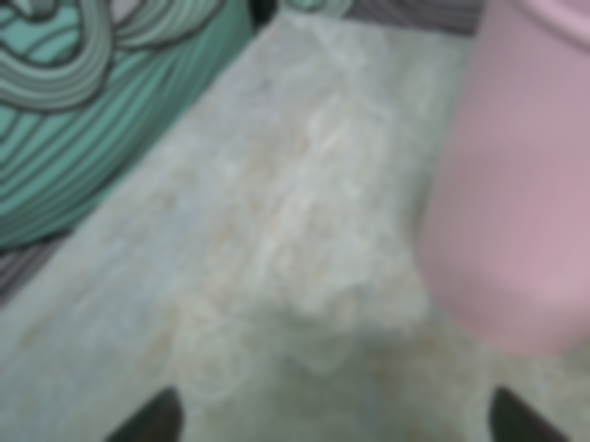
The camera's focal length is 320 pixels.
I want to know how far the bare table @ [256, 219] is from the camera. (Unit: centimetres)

22.2 centimeters

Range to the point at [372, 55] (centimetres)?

31.8 centimeters

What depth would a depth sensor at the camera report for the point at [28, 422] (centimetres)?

17.2 centimeters

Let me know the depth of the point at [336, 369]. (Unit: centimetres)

16.0 centimeters

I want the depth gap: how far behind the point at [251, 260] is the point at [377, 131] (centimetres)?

5.1 centimeters

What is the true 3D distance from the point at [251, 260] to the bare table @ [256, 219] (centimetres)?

3.0 centimeters

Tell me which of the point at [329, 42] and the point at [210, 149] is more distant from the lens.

the point at [329, 42]

